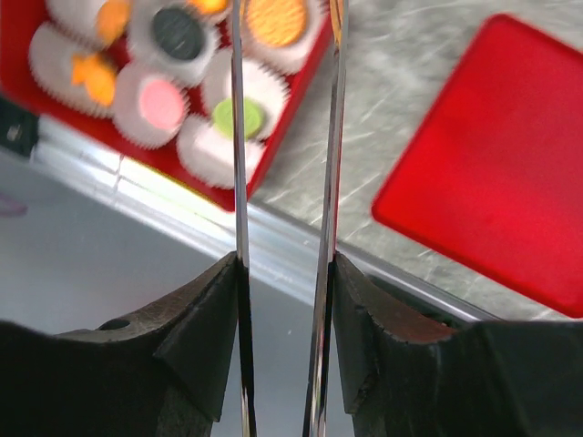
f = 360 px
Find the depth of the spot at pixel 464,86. 11.6 in.
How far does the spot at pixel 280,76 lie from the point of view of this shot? 12.0 in.
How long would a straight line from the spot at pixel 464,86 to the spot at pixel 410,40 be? 2.3 in.
